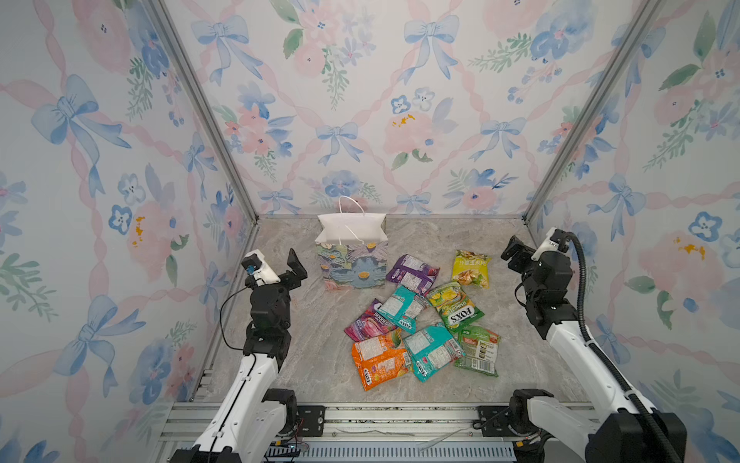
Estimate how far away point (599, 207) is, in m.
0.884
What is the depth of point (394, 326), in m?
0.896
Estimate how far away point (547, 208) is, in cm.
115.0
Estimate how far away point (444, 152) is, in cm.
104.4
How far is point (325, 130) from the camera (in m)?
0.978
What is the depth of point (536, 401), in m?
0.632
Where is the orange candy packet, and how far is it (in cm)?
(378, 360), 82.5 cm
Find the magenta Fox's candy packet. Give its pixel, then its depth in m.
(371, 323), 0.896 m
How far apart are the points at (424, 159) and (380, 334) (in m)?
0.642
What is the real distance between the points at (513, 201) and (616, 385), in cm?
89.2
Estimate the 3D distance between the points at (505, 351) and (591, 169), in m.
0.646
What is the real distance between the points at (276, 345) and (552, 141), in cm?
107.8
